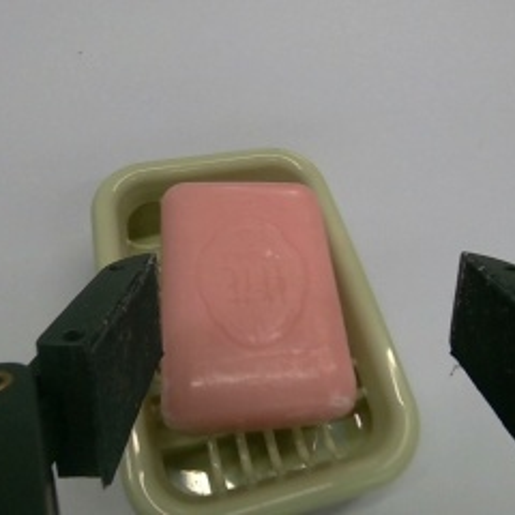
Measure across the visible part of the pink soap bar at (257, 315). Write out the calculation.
Actual span ~ 7.4 cm
Edge pixels: (255, 184), (260, 428)
Span in the image = sqrt((260 - 255)**2 + (428 - 184)**2) = 244 px
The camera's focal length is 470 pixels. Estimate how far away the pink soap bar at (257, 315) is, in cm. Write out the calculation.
Depth = focal length * actual span / span in the image = 470 * 7.4 / 244 = 14.3 cm
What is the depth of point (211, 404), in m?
0.120
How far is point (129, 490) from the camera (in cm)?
11.9
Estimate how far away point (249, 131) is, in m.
0.225
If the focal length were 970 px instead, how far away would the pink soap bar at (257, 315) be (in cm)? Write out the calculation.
Depth = focal length * actual span / span in the image = 970 * 7.4 / 244 = 29.4 cm
